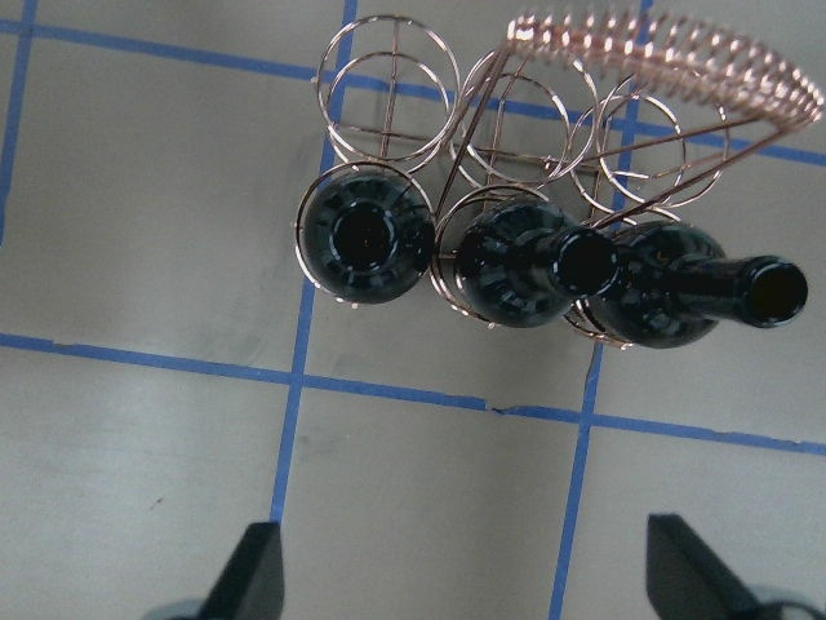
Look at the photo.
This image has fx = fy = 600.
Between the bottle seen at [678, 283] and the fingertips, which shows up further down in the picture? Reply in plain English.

In the picture, the fingertips appear further down.

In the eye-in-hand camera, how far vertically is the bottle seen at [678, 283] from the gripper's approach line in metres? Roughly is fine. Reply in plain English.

0.06 meters up relative to the gripper axis.

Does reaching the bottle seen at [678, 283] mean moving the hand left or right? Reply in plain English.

Looks like right.

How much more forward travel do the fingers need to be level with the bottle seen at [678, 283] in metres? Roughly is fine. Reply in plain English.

Approximately 0.13 meters.

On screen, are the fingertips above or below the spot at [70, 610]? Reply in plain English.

In the camera image, the fingertips are above the spot at [70, 610].

